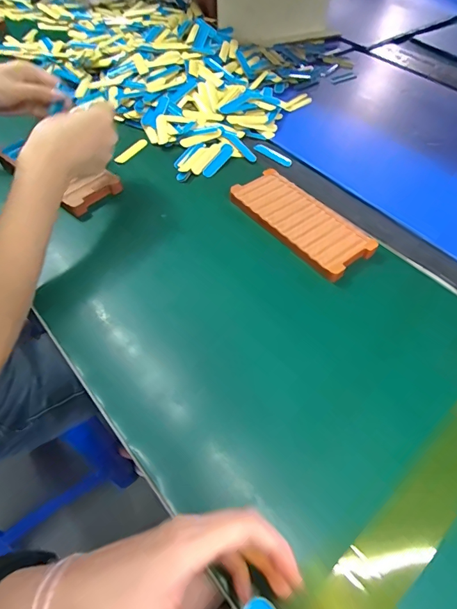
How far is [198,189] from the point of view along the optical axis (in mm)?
503

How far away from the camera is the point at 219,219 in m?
0.45

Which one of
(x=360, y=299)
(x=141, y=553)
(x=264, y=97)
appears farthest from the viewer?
(x=264, y=97)

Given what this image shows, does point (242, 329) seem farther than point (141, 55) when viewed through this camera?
No

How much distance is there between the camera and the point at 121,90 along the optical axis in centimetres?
63.3

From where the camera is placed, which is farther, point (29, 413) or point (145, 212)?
point (29, 413)

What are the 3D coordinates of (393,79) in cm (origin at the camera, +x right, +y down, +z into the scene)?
(32.5, -44.2, 75.5)

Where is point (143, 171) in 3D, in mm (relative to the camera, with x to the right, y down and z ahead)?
(-119, -187, 537)

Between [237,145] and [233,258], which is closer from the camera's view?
[233,258]

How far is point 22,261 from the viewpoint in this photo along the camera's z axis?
1.078 feet

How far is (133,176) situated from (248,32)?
1.676ft

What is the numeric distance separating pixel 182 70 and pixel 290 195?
35.8cm

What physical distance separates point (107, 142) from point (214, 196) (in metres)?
0.14

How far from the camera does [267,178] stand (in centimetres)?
49.3

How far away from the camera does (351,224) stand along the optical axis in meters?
0.45

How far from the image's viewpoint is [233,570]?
24.2cm

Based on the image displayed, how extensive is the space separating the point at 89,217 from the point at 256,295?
23.0 cm

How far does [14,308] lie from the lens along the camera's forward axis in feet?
1.10

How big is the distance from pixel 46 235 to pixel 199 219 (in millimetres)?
166

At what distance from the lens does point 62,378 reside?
56.3 centimetres

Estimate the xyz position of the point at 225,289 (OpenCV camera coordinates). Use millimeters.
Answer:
(-3, -17, 425)

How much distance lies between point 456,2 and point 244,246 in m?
1.33

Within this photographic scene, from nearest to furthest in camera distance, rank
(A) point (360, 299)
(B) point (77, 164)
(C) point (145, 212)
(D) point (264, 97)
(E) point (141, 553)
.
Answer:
(E) point (141, 553) < (B) point (77, 164) < (A) point (360, 299) < (C) point (145, 212) < (D) point (264, 97)
